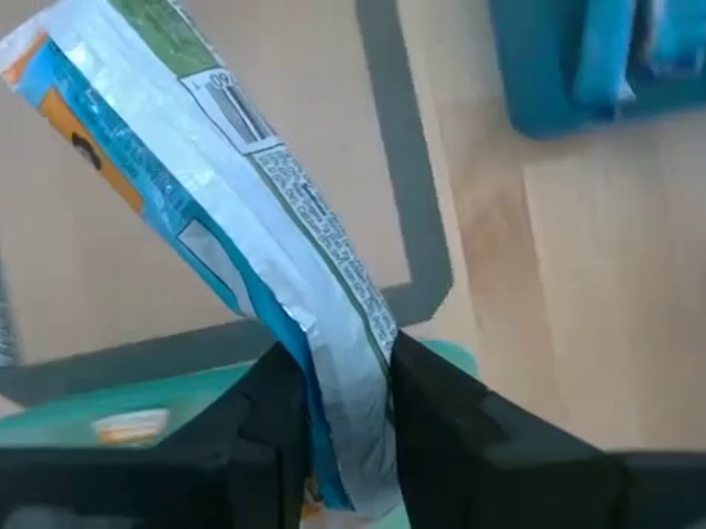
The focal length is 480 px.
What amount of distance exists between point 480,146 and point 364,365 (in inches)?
9.76

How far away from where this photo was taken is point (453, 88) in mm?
303

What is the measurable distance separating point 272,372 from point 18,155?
0.279 meters

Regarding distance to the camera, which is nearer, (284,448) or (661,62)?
(284,448)

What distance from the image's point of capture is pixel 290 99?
288 millimetres

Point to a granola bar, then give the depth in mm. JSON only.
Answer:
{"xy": [205, 206], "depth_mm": 81}

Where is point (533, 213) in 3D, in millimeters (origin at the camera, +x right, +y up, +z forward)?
(114, 32, 315)

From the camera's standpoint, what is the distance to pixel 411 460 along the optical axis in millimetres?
92

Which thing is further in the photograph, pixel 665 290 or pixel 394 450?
pixel 665 290

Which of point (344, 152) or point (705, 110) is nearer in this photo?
point (344, 152)

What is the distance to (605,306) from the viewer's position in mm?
326

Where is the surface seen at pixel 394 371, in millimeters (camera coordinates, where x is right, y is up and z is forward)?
(8, -20, 93)

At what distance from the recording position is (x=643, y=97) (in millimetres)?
318

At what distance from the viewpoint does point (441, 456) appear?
75 millimetres

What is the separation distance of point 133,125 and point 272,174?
27 millimetres

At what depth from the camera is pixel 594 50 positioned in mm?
295

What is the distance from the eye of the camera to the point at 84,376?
27.7cm
